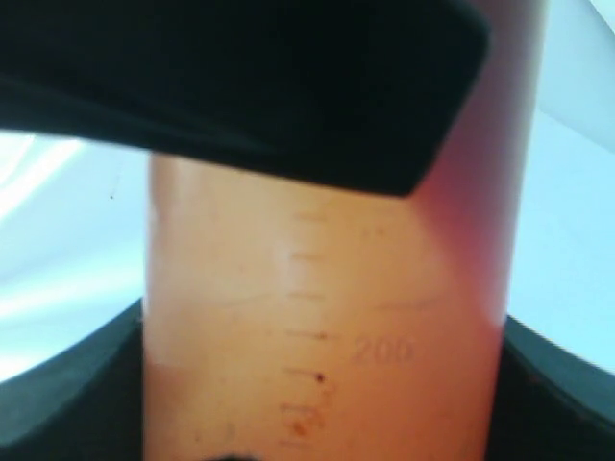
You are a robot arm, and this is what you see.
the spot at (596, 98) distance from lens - 0.384 m.
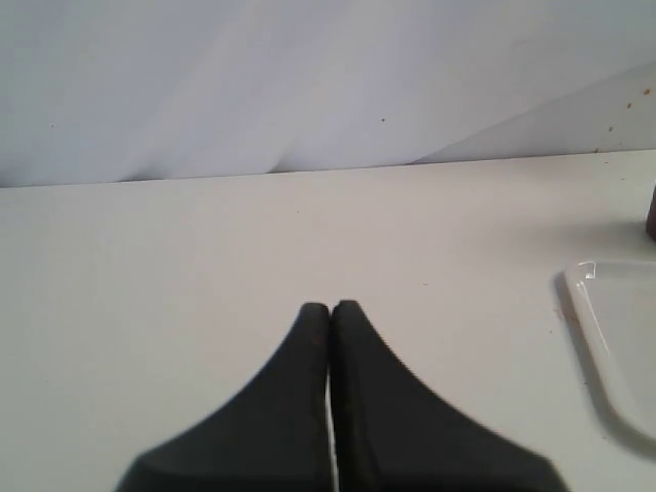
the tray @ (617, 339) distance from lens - 0.381 m.
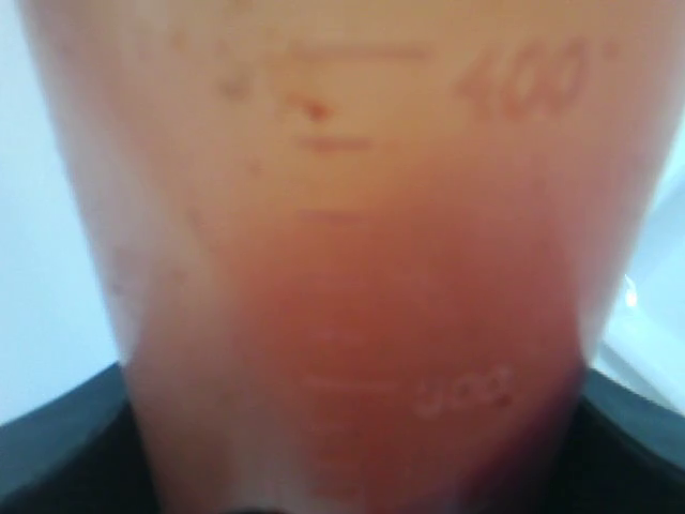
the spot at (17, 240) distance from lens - 0.372 m.
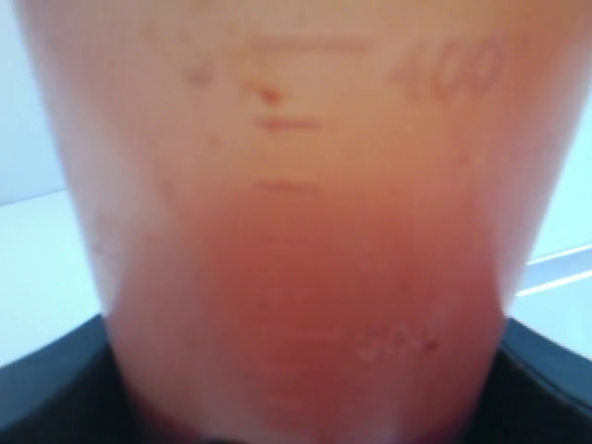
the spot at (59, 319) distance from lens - 0.294 m.
